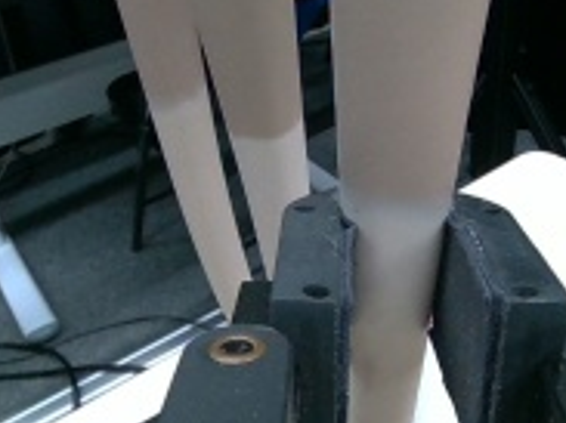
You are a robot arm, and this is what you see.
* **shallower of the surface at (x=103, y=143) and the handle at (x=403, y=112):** handle at (x=403, y=112)
